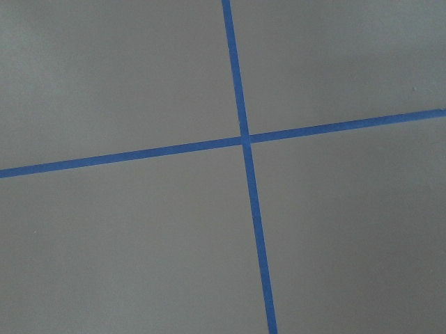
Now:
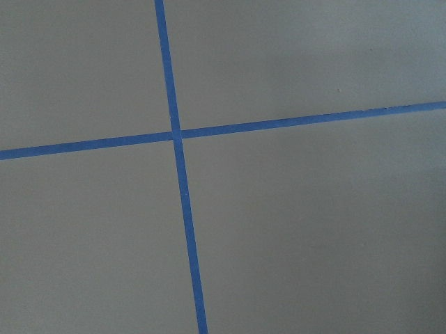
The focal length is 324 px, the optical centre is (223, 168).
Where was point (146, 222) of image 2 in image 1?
[218, 223]
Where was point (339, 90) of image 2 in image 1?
[414, 89]
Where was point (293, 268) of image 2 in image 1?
[366, 274]
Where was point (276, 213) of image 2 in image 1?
[347, 218]
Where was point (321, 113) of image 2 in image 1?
[395, 114]
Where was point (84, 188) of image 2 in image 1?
[161, 191]
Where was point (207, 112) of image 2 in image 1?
[275, 116]
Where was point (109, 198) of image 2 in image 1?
[183, 200]
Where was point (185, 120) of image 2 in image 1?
[254, 124]
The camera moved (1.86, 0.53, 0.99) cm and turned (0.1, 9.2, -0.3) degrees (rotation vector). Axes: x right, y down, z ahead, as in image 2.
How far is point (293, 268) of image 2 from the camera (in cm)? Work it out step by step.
In image 1: (366, 274)
Lens distortion: small
Without the rotation = (366, 274) rotated by (-0.1, -9.2, 0.3) degrees = (307, 269)
Shift in x = 307 - 293 = 14 px
Pixels from centre = 307 - 223 = 84 px
Depth = (focal length · move right - pixels from centre · move ahead) / shift = (324 · 1.86 - 84 · 0.99) / 14 = (602.64 - 83.16) / 14 = 519.48 / 14 = 37.1 cm
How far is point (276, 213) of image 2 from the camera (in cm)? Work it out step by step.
In image 1: (347, 218)
Lens distortion: small
Without the rotation = (347, 218) rotated by (-0.1, -9.2, 0.3) degrees = (290, 217)
Shift in x = 290 - 276 = 14 px
Pixels from centre = 290 - 223 = 67 px
Depth = (focal length · move right - pixels from centre · move ahead) / shift = (324 · 1.86 - 67 · 0.99) / 14 = (602.64 - 66.33) / 14 = 536.31 / 14 = 38.3 cm
